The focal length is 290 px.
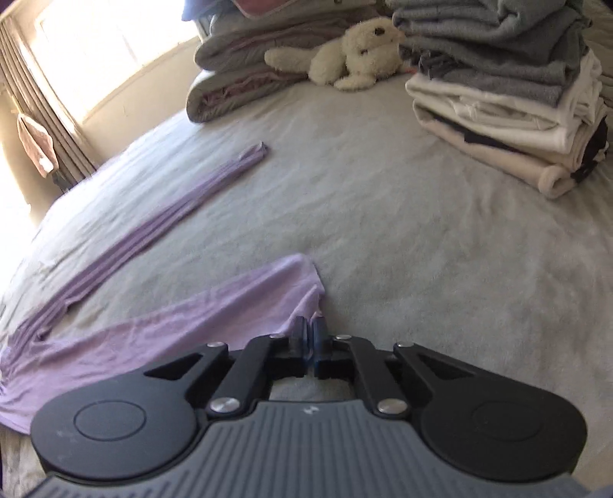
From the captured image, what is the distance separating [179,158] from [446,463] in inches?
25.80

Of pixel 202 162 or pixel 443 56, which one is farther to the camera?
pixel 202 162

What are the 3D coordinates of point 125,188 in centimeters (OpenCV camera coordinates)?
(-48.1, -17.3, 61.9)

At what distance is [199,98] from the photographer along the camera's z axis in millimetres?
656

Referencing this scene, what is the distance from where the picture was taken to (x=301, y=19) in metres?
0.532

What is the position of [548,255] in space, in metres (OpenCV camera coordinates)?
(0.150, 0.000, 0.132)

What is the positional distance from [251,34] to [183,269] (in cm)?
62.8

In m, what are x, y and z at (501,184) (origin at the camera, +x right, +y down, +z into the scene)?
(0.154, -0.057, 0.186)

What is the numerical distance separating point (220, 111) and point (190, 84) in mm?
1921

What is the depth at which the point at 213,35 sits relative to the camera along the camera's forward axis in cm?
49.1

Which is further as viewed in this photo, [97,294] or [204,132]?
[204,132]

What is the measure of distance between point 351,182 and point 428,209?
86 millimetres

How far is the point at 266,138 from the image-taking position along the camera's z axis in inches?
16.55

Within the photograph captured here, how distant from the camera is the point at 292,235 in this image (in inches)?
9.32

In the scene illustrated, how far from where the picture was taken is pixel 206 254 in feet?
0.865

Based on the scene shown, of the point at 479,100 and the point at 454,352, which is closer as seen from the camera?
the point at 454,352

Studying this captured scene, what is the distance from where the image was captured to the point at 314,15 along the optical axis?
52.9 centimetres

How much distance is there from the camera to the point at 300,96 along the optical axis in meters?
0.510

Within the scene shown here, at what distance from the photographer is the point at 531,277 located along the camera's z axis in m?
0.129

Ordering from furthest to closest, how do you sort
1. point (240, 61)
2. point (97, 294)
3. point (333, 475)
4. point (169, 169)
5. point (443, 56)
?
point (240, 61), point (169, 169), point (97, 294), point (443, 56), point (333, 475)

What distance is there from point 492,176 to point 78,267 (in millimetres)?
644

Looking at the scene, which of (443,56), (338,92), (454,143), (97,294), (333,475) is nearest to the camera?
(333,475)

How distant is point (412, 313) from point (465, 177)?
0.132 m
